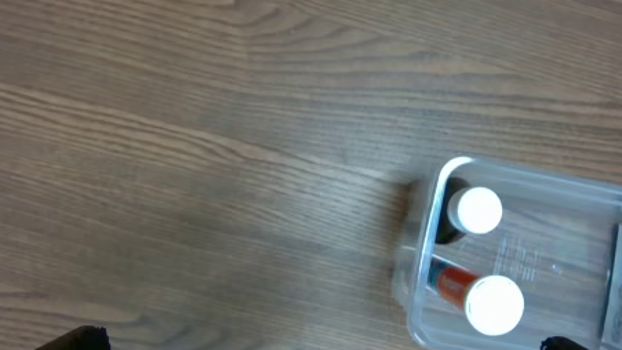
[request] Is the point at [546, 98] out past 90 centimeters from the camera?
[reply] no
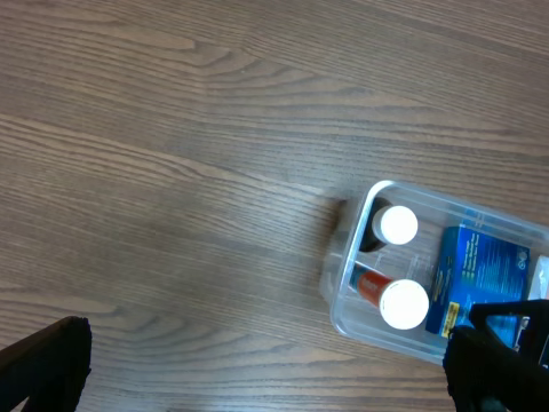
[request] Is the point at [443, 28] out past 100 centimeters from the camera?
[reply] no
